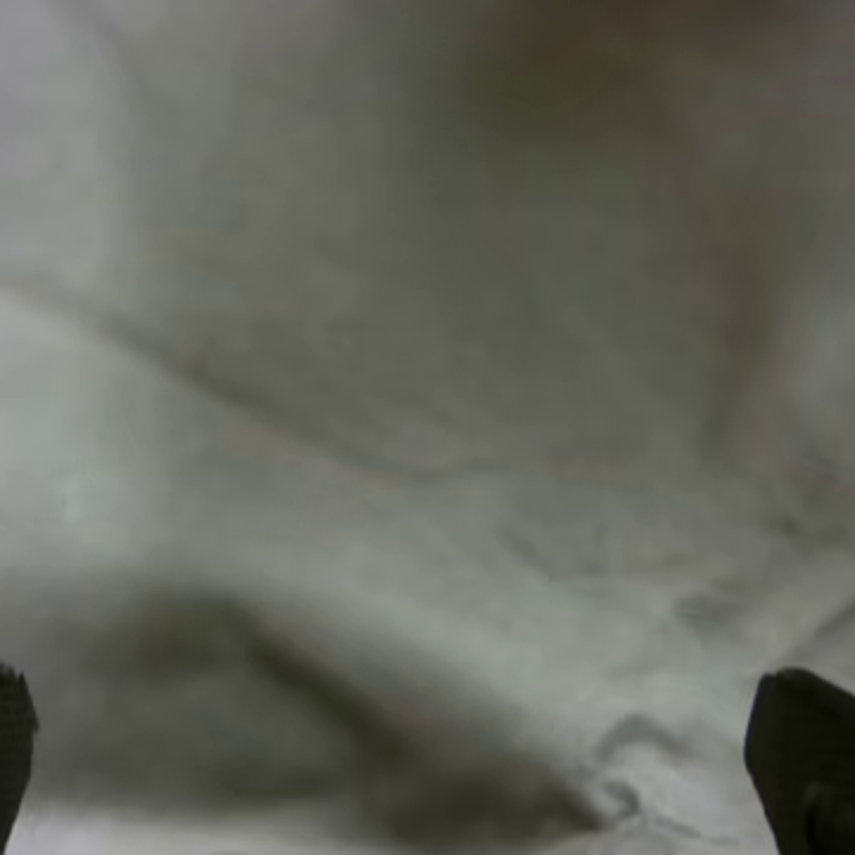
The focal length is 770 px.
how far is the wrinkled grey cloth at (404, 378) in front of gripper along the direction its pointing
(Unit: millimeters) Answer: roughly 55 millimeters
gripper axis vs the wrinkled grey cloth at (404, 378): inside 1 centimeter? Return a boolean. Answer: false
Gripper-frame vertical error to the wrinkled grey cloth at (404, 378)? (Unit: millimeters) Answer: 22 millimeters up
